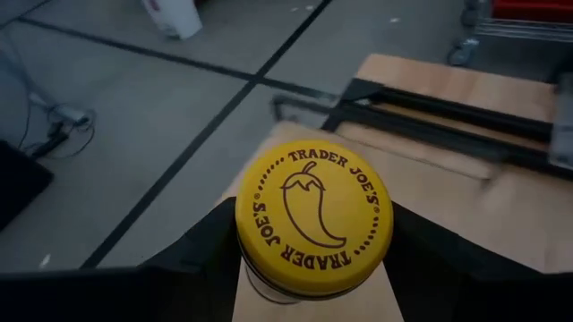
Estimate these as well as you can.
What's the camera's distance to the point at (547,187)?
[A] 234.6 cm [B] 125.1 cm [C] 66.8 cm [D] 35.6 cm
[D]
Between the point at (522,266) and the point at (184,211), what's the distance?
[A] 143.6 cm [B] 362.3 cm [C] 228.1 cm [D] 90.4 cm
[A]
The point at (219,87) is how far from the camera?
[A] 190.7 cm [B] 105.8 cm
[A]
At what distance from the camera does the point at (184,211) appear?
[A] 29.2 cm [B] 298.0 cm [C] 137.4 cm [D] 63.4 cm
[C]
